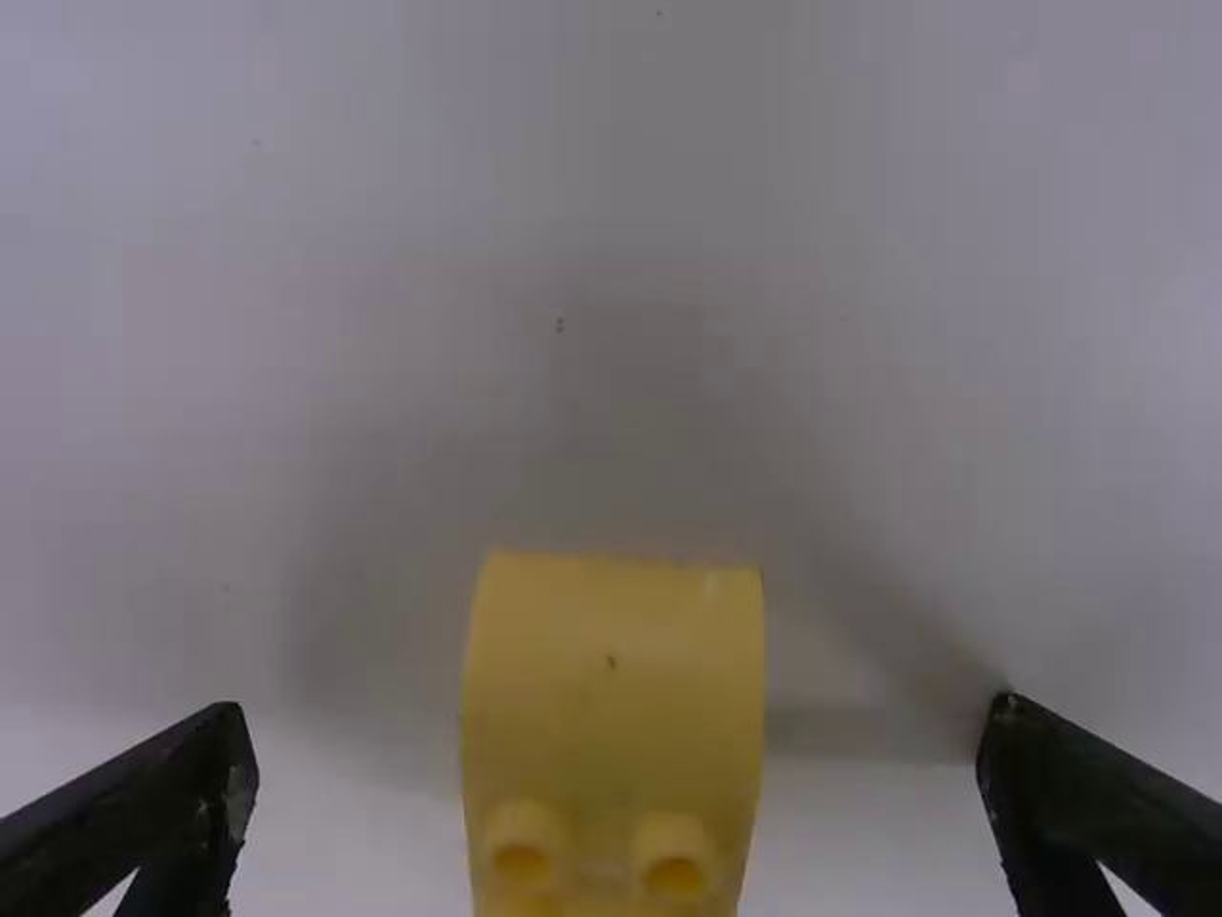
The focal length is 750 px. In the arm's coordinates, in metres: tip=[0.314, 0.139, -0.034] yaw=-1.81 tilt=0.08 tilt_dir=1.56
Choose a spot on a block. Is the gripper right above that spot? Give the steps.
Block: pixel (611, 709)
Spot straight below the gripper: (619, 741)
Error right in the image ~ 0.001 m
Error up in the image ~ 0.017 m
Image right, in the arm's axes = (cos(yaw), sin(yaw)) = (cos(-1.81), sin(-1.81)) = (-0.237, -0.972)
Image up, in the arm's axes = (-sin(yaw), cos(yaw)) = (0.972, -0.237)
Move = error right * image right + error up * image up = 0.001 * (-0.237, -0.972) + 0.017 * (0.972, -0.237) = (0.016, -0.005) m
Target = tip + move = (0.314, 0.139) + (0.016, -0.005) = (0.330, 0.134) m
Length of the move = sqrt(0.016**2 + (-0.005)**2) = 0.017 m
Lined up (within 0.02 m)? 0.017 < 0.02, so yes
